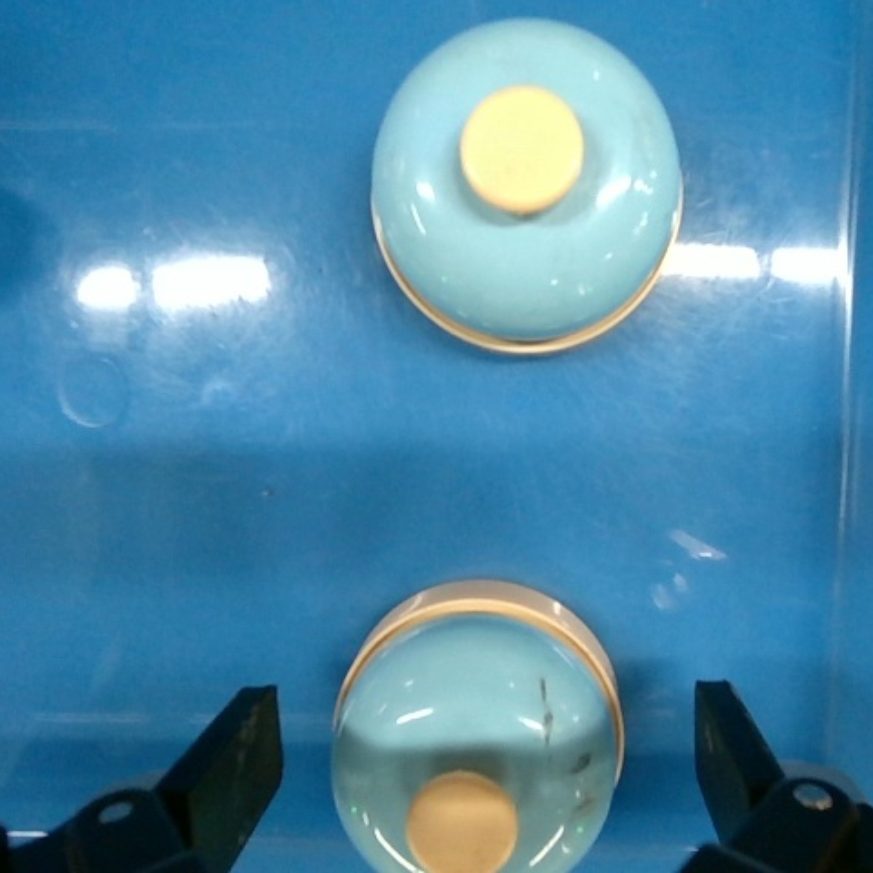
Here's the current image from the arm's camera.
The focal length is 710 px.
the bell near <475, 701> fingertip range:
4 centimetres
